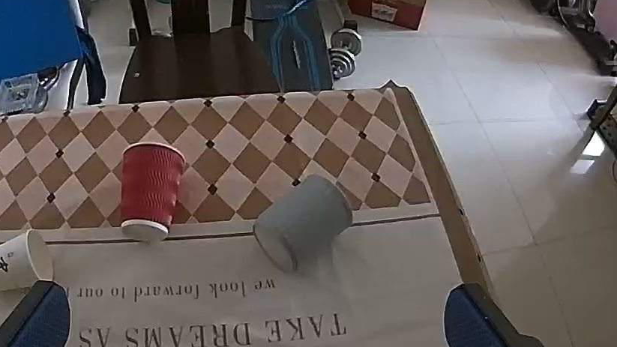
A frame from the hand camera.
After turning the printed photo 360 degrees, which side of the red paper cup near (153, 168) is the grey cup near (311, 215) on, right or left?
=> Right.
To put the red paper cup near (153, 168) on the opposite side of the grey cup near (311, 215) in the camera's view, should it be moved left or right?
=> Right.
